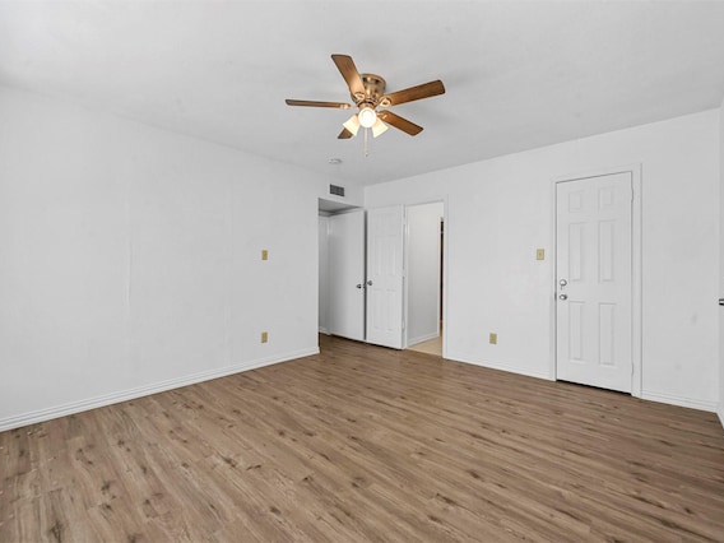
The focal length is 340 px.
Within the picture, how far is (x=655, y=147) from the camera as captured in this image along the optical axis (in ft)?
9.68

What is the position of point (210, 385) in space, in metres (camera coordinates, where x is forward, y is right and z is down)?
(3.54, -1.54, 1.17)

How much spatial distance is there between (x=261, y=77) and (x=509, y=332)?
11.5ft

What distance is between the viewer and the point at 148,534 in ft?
5.20

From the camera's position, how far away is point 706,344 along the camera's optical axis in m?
2.73

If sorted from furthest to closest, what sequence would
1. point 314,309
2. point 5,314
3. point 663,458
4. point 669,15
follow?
point 314,309 → point 5,314 → point 663,458 → point 669,15

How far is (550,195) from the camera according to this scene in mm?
3551

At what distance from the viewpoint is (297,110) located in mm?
2855

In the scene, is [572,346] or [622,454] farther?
[572,346]

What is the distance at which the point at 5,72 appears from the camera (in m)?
2.45

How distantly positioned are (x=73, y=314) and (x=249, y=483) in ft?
7.10

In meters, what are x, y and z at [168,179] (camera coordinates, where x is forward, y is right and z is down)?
(3.43, -1.90, -0.91)

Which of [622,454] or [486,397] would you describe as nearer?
[622,454]

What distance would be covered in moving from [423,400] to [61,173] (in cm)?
361

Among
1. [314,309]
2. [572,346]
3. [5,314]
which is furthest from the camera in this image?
[314,309]

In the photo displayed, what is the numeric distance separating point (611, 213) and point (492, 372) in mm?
2072

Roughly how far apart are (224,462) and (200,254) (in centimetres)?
219

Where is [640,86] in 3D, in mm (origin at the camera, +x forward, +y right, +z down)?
(2370, 2033, -1349)

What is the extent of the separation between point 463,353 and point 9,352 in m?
4.28

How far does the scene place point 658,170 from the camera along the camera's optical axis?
2.94m

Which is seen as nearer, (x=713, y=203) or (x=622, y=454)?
(x=622, y=454)

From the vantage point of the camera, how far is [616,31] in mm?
1836

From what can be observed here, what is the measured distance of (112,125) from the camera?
122 inches
